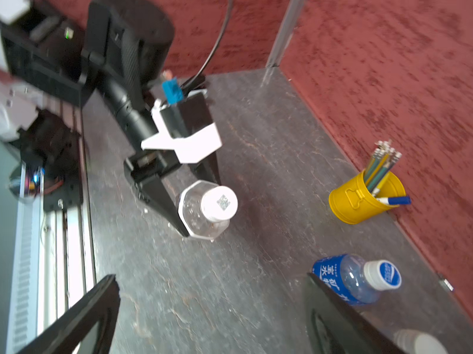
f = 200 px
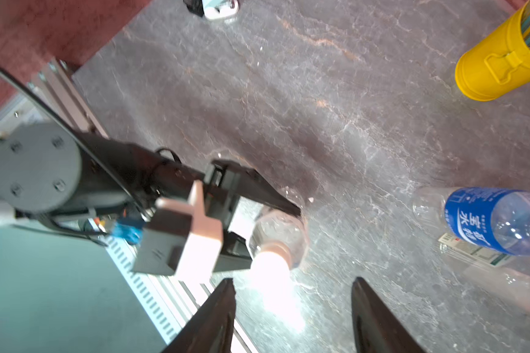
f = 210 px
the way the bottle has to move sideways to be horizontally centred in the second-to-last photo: left.
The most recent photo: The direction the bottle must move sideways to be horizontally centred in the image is left.
